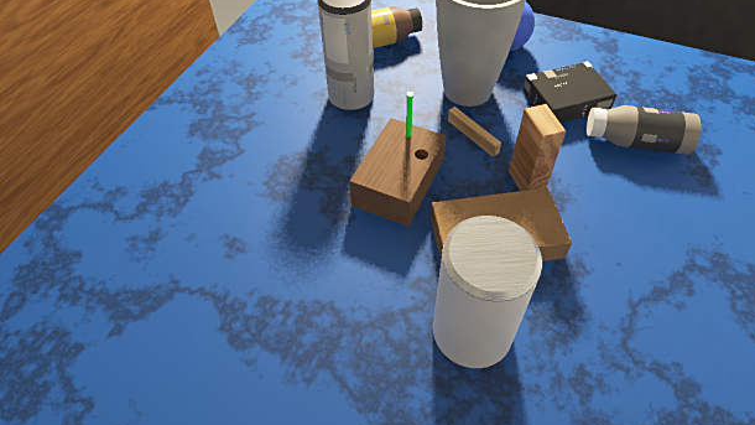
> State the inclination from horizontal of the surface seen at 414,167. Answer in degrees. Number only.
0
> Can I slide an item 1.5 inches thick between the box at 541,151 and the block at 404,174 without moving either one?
yes
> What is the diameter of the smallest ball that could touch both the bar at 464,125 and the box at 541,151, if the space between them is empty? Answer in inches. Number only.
0.9
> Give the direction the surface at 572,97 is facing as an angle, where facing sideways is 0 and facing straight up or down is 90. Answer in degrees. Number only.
89
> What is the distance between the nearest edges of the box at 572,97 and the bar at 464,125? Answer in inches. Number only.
2.8
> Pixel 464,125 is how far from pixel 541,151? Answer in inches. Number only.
4.7
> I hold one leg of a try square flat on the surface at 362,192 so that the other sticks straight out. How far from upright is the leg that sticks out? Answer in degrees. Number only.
89
